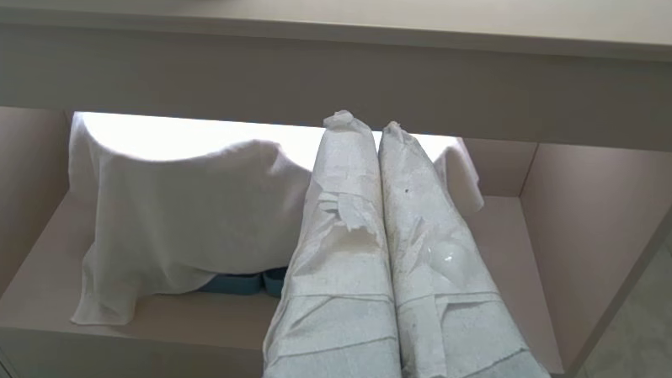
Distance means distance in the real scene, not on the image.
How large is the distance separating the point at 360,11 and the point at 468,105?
120 mm

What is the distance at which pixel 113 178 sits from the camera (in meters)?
0.70

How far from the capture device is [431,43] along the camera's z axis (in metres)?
0.41

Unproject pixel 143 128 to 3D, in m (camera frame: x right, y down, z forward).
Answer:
(-0.248, -0.078, 0.699)

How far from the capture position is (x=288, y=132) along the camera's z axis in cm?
68.3

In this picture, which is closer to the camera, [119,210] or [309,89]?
[309,89]

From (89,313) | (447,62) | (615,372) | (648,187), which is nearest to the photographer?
(447,62)

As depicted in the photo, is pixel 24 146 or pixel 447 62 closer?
pixel 447 62

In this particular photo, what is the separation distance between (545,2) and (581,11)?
3.0 cm

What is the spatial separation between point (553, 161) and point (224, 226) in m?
0.51

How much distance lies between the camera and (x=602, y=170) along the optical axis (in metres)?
0.68

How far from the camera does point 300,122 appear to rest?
489 mm

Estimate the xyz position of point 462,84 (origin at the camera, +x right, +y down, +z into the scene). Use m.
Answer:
(0.104, -0.086, 0.448)

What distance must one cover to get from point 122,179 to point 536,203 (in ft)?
2.10

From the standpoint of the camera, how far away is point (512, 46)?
412 millimetres

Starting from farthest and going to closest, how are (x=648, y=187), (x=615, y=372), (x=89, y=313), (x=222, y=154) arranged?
(x=615, y=372)
(x=89, y=313)
(x=222, y=154)
(x=648, y=187)

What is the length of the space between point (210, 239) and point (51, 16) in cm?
38.1

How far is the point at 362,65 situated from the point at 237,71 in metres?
0.10

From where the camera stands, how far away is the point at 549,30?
41.5cm

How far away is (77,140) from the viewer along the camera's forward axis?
2.414ft

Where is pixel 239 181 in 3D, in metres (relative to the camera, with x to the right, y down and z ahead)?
(-0.123, -0.010, 0.694)

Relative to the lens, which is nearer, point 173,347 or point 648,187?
point 648,187

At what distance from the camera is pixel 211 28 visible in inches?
16.52
